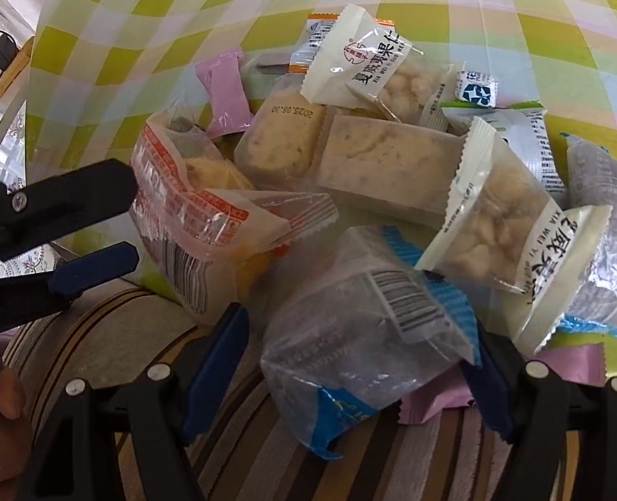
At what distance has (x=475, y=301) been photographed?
0.12 metres

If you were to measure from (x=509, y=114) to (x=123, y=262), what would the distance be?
215mm

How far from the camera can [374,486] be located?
8.4 cm

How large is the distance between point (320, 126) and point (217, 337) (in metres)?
0.11

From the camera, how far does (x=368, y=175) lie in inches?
5.29

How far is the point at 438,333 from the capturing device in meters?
0.08

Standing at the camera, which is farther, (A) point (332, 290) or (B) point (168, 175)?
(B) point (168, 175)

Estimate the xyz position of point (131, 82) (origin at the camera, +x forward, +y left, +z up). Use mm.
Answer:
(280, 202, 178)

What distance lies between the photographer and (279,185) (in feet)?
0.53

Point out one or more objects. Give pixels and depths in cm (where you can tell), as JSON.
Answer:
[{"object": "red-printed packet", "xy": [194, 216], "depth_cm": 10.6}, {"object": "pink packet", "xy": [579, 361], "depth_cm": 8.5}, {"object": "clear blue-edged packet", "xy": [360, 341]}]

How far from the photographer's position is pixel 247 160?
6.51 inches

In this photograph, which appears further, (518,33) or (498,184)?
(518,33)

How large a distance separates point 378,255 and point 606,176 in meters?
0.10

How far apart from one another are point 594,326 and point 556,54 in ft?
0.59

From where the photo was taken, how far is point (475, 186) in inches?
4.11

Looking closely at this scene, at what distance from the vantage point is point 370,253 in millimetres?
107

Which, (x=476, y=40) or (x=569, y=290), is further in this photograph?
(x=476, y=40)

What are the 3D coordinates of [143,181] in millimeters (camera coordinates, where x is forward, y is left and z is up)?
(126, 74, 29)
